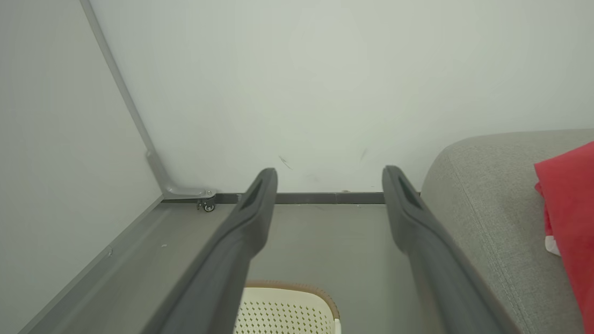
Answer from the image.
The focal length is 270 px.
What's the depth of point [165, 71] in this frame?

82.0 centimetres

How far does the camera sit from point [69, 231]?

70.3 centimetres

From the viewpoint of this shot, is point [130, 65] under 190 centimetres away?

yes

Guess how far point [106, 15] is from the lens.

77.7 centimetres

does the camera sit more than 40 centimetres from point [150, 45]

yes

